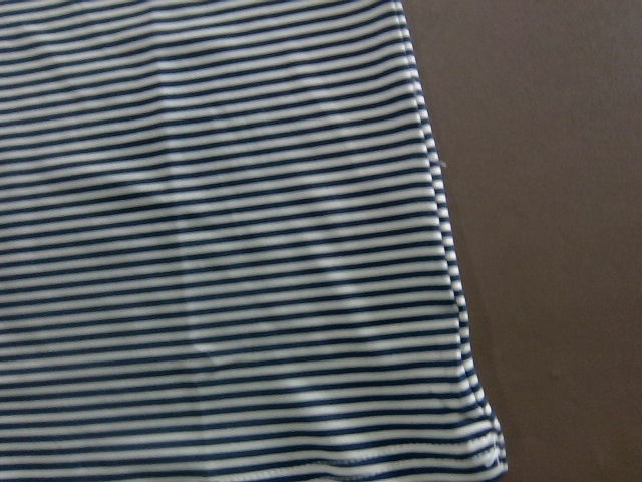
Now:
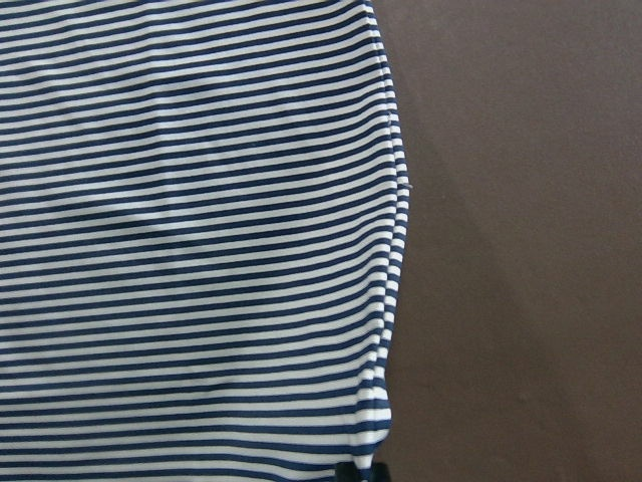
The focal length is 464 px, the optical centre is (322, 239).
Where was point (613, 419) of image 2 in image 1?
out of view
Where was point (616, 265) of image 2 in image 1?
out of view
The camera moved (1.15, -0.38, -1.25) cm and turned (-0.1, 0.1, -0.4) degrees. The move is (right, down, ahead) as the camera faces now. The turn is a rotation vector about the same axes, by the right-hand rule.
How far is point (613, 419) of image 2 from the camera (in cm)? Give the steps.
Same point in image 1: out of view, so can't triangulate
Estimated depth ≈ 20.1 cm
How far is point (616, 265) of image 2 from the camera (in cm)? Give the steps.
Same point in image 1: out of view, so can't triangulate
Estimated depth ≈ 20.5 cm
